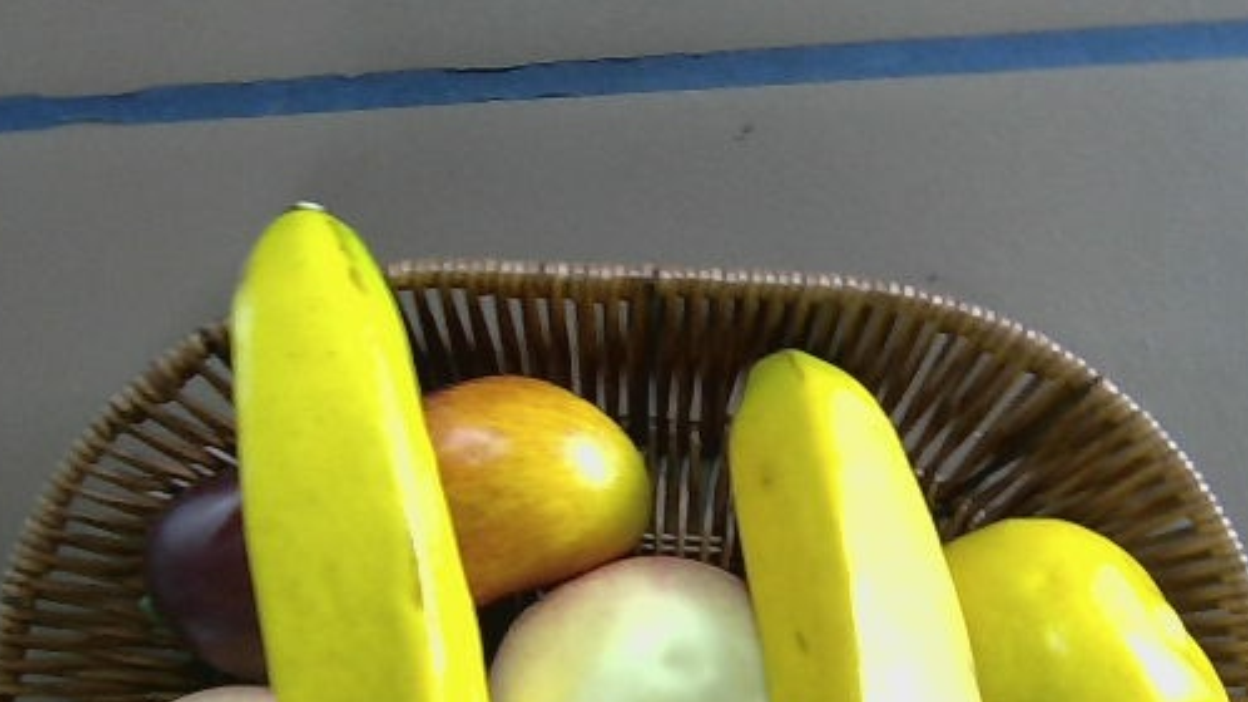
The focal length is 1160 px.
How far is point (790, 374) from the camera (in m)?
0.265
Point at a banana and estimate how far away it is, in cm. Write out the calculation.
Position in the image: (367, 612)
Opposite edges: (267, 639), (468, 598)
Span in the image = √((468 − 267)² + (639 − 598)²) = 205 px
Real span ≈ 4.0 cm
Distance = focal length × real span / span in the image = 1160 × 4.0 / 205 = 22.6 cm
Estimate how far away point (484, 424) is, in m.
0.264
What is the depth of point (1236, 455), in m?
0.314
